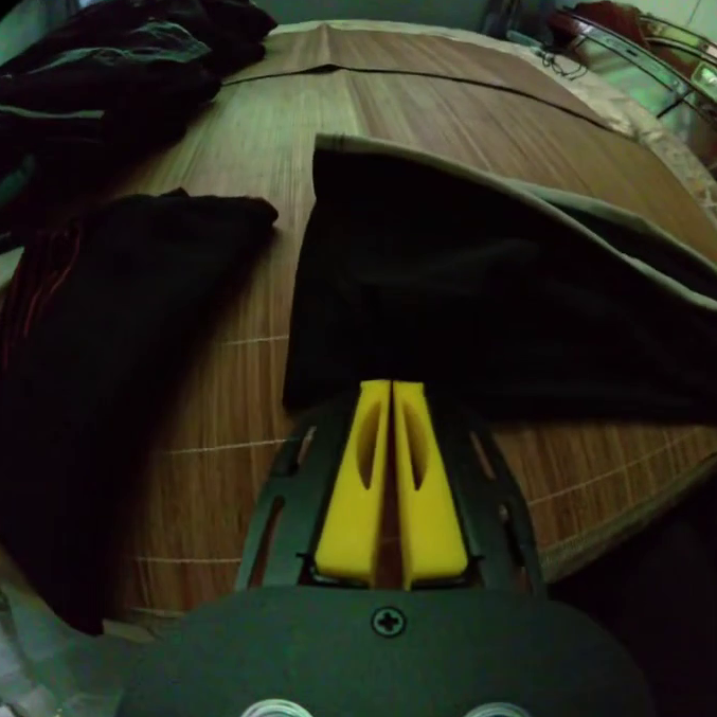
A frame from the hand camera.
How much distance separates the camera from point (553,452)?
Approx. 20.6 centimeters
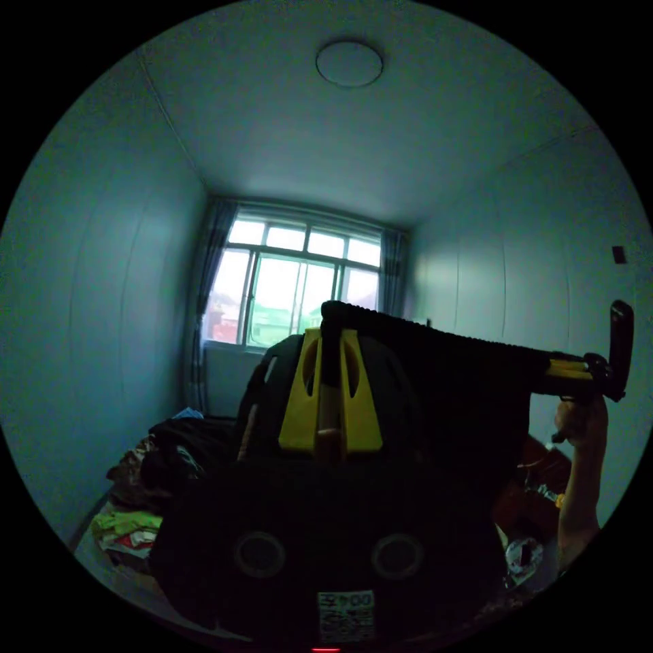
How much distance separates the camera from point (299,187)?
Approx. 240.1 centimeters
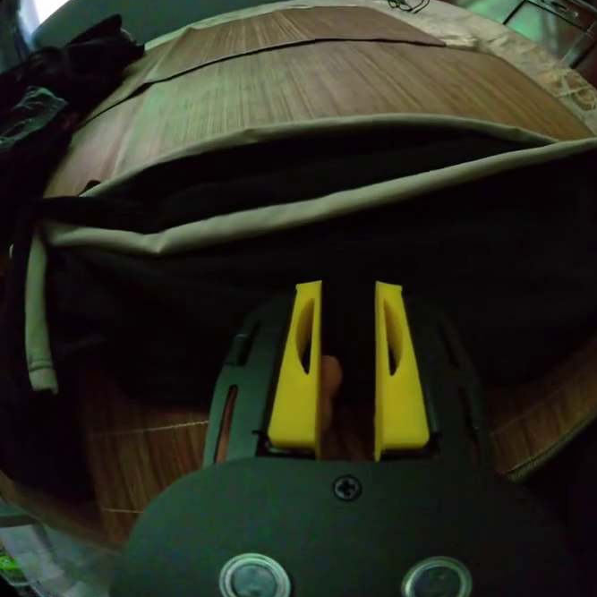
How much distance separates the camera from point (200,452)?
Approx. 18.5 centimeters
